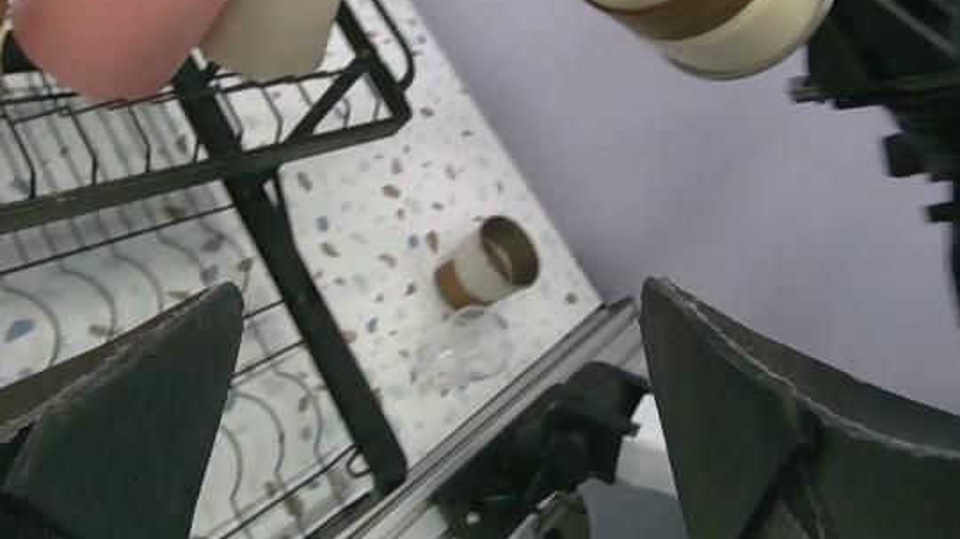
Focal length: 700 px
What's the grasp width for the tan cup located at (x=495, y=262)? roughly 6.8 cm
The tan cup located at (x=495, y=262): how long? roughly 10.2 cm
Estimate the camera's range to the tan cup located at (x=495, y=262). roughly 69.7 cm
